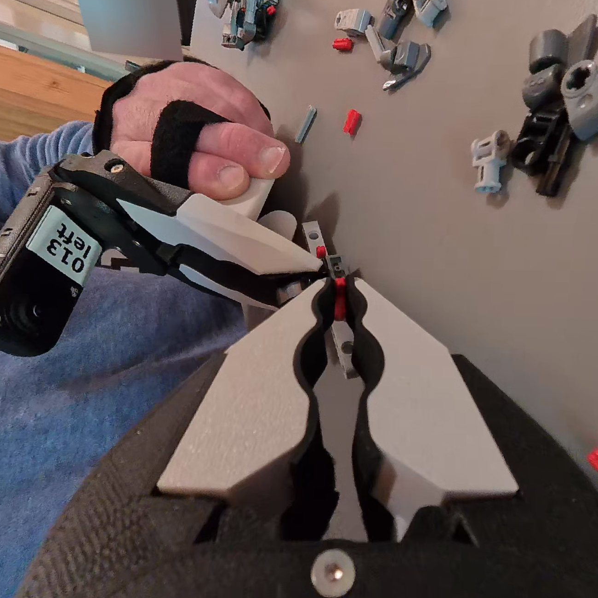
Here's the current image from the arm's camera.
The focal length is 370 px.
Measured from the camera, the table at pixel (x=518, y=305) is 0.095 meters away.
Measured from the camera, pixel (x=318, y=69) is 0.220 meters away.
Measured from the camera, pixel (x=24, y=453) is 0.211 meters away.
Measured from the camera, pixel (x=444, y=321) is 0.118 meters away.
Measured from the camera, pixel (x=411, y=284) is 0.134 meters away.
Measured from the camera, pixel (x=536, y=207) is 0.093 meters away.
